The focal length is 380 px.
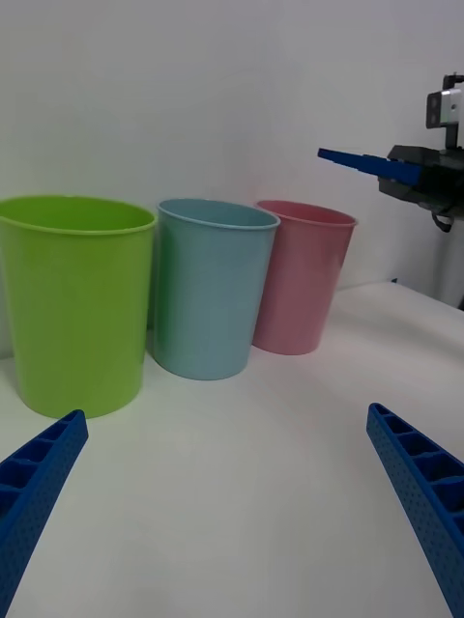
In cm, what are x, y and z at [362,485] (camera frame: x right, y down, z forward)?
(13.8, 18.3, 39.7)

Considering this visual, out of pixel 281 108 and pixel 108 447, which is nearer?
pixel 108 447

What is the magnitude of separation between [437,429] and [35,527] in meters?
0.514

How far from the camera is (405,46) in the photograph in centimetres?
73.6

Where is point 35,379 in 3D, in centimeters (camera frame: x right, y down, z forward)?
(-21.1, 7.3, 40.8)

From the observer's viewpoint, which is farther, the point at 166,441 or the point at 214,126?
the point at 214,126

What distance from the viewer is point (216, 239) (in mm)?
437

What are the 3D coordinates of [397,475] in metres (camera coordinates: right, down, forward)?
(0.054, 0.053, 0.122)

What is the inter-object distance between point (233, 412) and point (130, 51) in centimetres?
46.5

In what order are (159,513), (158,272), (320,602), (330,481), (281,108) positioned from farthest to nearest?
(281,108), (158,272), (330,481), (159,513), (320,602)

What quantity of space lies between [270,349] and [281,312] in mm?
70

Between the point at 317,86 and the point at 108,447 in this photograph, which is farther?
the point at 317,86

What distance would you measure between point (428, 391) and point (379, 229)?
1.618 feet

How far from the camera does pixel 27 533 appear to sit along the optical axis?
4.01 inches

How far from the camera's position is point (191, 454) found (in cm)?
40.6

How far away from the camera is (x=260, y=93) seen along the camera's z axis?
594 mm

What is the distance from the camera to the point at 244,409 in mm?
483

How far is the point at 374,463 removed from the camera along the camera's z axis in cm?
42.4

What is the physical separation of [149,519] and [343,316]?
1.912 feet

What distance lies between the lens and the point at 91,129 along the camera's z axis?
476 millimetres

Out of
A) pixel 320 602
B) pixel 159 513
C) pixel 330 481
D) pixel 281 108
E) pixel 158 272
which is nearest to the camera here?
pixel 320 602

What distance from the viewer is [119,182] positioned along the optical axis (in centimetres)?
52.3

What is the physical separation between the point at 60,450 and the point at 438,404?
1.833ft
